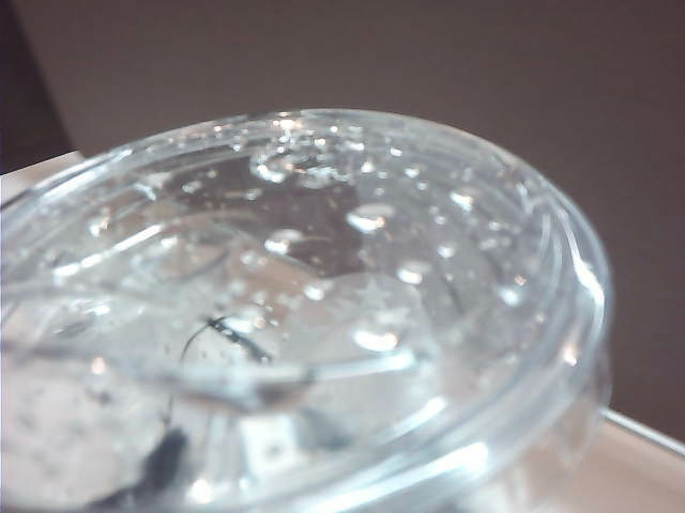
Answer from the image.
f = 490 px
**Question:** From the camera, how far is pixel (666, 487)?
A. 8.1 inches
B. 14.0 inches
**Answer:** B.

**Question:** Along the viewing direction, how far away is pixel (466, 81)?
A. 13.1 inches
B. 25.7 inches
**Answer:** A.

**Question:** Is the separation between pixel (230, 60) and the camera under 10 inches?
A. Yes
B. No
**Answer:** B.

